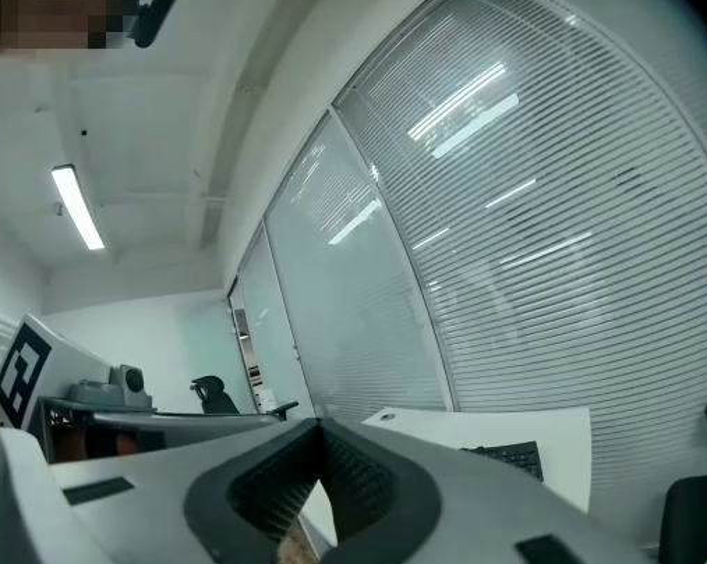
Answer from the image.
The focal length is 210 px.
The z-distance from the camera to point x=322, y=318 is 116 cm.
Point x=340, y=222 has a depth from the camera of 101 cm.
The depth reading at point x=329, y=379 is 116 cm.
